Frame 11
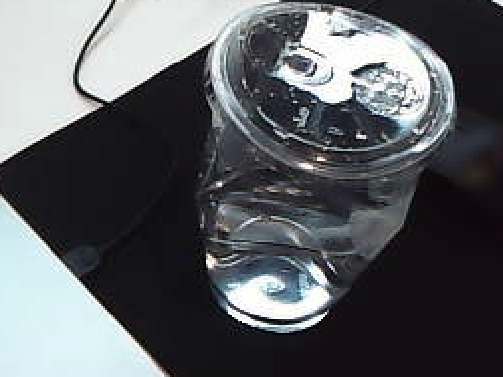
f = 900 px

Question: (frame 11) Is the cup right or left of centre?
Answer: Right

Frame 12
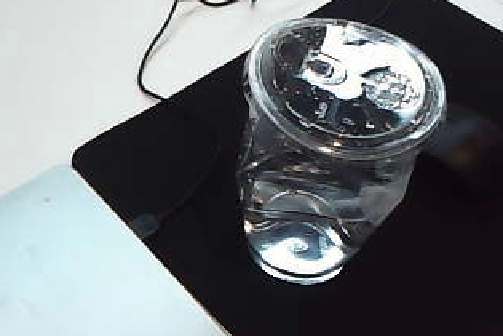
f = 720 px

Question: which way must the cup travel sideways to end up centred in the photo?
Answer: Left

